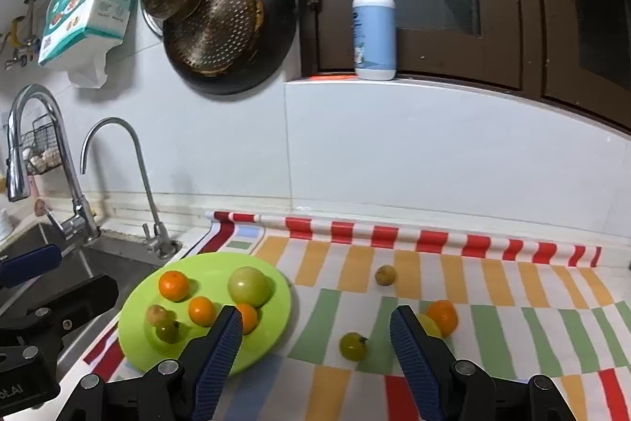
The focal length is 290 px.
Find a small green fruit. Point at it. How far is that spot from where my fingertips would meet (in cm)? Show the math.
Where the fingertips would meet: at (318, 311), depth ≈ 12.9 cm
Small green fruit: at (353, 346), depth ≈ 26.1 cm
Ahead = object depth − fingertip depth = 26.1 − 12.9 = 13.2 cm
Right of the fingertips ≈ 3.5 cm
Down from the fingertips ≈ 7.3 cm
Distance = √(ahead² + right² + down²) = √(13.2² + 3.5² + 7.3²) = 15.5 cm
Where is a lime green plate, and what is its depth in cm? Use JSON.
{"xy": [275, 332], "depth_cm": 28.3}
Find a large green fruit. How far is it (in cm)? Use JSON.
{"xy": [248, 286], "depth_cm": 31.2}
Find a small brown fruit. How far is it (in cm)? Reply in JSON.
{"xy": [385, 274], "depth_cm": 35.9}
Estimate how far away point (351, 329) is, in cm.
30.7
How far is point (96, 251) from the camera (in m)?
0.50
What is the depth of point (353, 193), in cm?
43.7
